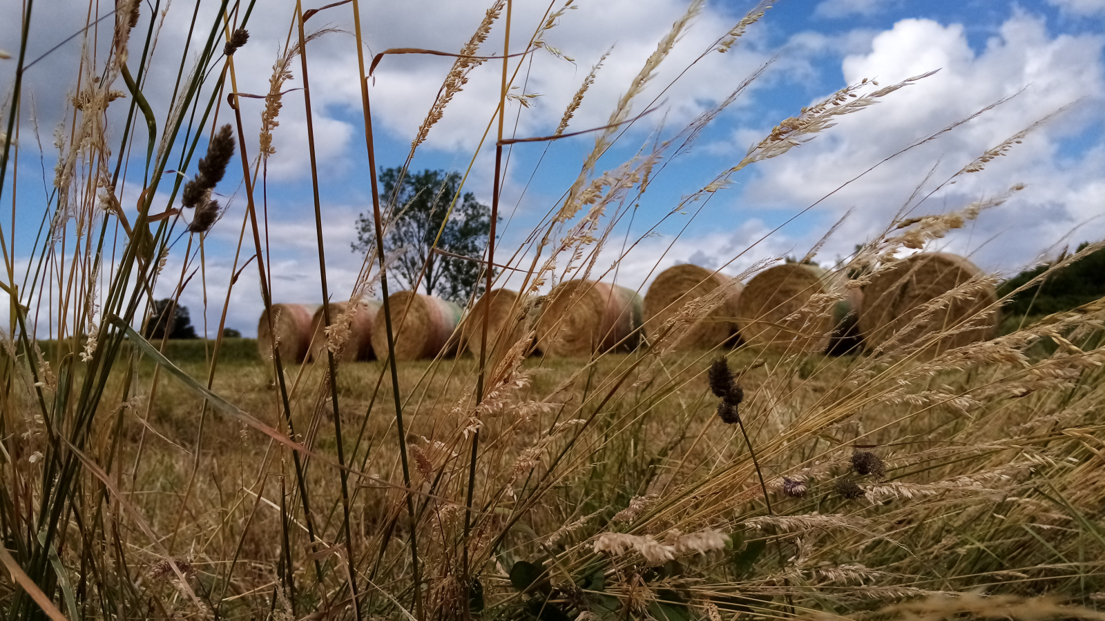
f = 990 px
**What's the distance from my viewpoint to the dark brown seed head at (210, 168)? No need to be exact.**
36 centimetres

